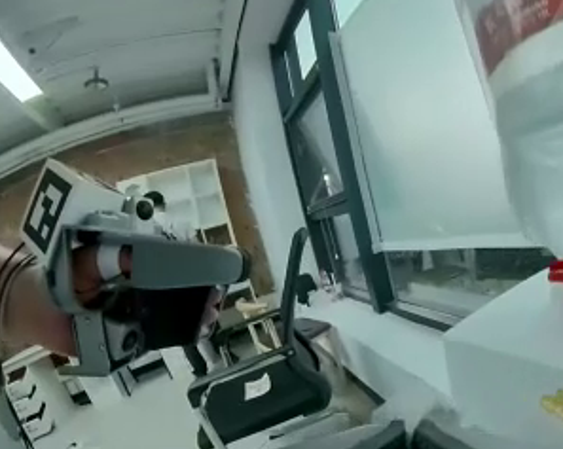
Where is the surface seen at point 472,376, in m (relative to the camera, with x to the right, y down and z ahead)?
(0.162, 0.136, 0.191)

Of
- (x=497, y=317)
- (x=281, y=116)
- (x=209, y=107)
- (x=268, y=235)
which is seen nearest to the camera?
(x=497, y=317)

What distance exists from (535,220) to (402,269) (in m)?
1.369

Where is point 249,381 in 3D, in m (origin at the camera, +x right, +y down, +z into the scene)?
(-0.165, 0.608, 1.094)

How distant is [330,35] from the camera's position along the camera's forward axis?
1.578 metres

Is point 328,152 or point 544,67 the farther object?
point 328,152

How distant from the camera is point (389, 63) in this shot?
1.171m

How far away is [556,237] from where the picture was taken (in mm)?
156

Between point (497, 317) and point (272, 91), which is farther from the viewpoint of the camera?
point (272, 91)

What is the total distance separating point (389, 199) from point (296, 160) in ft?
4.005

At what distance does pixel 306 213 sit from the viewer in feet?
8.026

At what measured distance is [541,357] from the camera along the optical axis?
0.128m

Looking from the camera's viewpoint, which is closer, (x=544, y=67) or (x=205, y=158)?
(x=544, y=67)

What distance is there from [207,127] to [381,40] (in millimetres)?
2563

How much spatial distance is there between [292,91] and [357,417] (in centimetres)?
242.8

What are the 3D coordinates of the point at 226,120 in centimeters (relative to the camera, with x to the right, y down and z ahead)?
(-65.5, -116.5, 345.3)

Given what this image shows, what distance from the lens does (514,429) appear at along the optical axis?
0.143 m

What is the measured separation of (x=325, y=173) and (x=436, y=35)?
1.232 m

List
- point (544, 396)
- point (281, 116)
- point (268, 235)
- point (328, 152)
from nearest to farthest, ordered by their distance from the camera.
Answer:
1. point (544, 396)
2. point (328, 152)
3. point (281, 116)
4. point (268, 235)

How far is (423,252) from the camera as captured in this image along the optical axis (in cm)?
126.1

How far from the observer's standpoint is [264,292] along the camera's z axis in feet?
10.701

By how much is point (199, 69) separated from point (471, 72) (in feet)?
9.910

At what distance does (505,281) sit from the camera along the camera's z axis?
831mm
